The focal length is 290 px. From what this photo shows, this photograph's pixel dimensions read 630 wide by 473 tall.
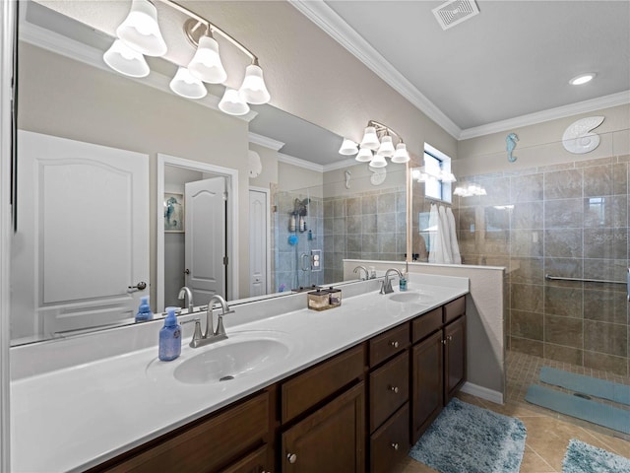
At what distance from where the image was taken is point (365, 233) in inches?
91.0

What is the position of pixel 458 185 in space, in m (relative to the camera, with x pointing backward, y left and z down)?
(-3.07, -1.51, -0.54)

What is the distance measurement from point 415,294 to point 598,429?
4.40ft

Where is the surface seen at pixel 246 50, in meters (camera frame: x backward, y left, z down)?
(-1.39, 0.33, -0.89)

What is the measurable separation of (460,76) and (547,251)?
5.73 ft

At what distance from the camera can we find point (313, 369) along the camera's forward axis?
0.98 metres

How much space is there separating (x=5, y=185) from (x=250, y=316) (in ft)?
3.73

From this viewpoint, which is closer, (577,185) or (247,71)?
(247,71)

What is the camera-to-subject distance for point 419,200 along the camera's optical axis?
2758mm

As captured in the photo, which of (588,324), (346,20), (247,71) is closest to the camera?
(247,71)

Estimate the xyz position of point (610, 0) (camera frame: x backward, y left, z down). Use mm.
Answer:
(-1677, -1706, -1360)

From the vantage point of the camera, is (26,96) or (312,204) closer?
(26,96)

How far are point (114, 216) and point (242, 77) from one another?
2.92 feet

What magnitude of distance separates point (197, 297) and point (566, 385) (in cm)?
290

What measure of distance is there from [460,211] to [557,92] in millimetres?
1306

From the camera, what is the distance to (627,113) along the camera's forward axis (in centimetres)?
263

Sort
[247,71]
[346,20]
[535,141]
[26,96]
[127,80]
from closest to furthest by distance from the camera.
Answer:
[26,96] < [127,80] < [247,71] < [346,20] < [535,141]

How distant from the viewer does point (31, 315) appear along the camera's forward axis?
2.89 feet

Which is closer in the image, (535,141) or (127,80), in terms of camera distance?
(127,80)

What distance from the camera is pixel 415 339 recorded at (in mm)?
1585

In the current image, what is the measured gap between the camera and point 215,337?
45.6 inches

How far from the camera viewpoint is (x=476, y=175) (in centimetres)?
304

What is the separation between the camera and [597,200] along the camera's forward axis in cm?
241
